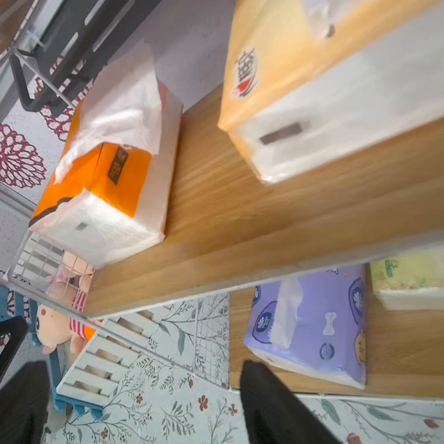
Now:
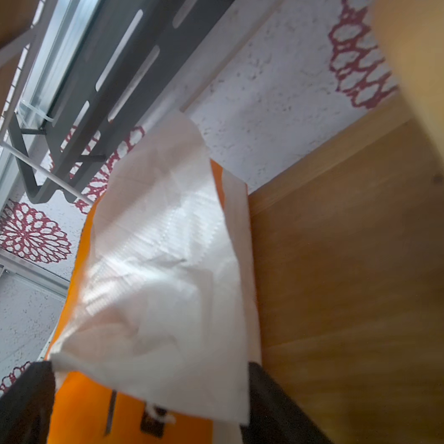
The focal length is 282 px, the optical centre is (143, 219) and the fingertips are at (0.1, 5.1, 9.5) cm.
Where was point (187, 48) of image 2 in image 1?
[153, 3]
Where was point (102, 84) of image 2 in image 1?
[90, 20]
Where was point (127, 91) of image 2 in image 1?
[109, 28]
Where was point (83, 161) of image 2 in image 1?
[71, 80]
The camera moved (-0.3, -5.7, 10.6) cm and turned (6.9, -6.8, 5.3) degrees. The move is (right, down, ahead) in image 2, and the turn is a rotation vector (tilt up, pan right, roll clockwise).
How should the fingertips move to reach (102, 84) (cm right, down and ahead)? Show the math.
In image 1: (90, 20)
Lens distortion: small
Corrected for the turn = (90, 20) rotated by (-6.9, 6.8, -5.3) degrees = (112, 74)
Disparity in x = 112 - 102 = 10 px
Pixels from centre = 112 - 143 = -31 px
Depth = (focal length * move right - pixels from centre * move ahead) / disparity = (282 * (-0.3) - (-31) * 10.6) / 10 = (-84.6 - (-328.6)) / 10 = 244 / 10 = 24.4 cm
Right of the camera ~ -3.5 cm
Down from the camera ~ -10.9 cm
From the fingertips = (right, down, depth) - fingertips = (-3.5, -10.9, 24.4) - (0.1, 5.1, 9.5) = (-3.6, -16.0, 14.9) cm
Would closing now pinch that exact spot? no
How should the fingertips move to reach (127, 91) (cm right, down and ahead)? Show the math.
In image 1: (109, 28)
Lens distortion: small, but non-square pixels can throw off triangulation
Depth by eye ~ 23.0 cm
Right of the camera ~ -1.2 cm
Down from the camera ~ -9.7 cm
From the fingertips = (right, down, depth) - fingertips = (-1.2, -9.7, 23.0) - (0.1, 5.1, 9.5) = (-1.3, -14.8, 13.5) cm
Would closing now pinch that exact spot? no
